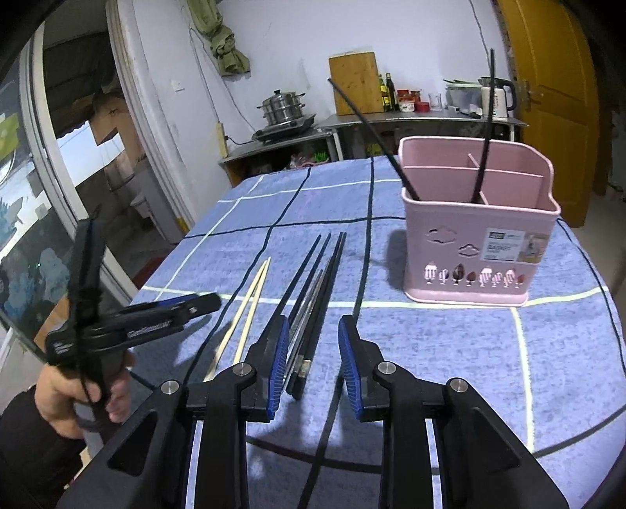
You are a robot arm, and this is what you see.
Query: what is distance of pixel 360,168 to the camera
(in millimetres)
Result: 524 mm.
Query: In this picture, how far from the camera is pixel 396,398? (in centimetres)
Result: The camera is 6.2 cm from pixel 396,398.
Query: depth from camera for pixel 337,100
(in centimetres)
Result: That's 132.6 cm.
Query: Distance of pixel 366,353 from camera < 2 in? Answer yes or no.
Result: No.
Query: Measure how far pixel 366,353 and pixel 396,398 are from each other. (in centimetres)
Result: Somewhere around 2.7 cm.
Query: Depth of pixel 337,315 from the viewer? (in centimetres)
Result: Looks like 23.9 cm.
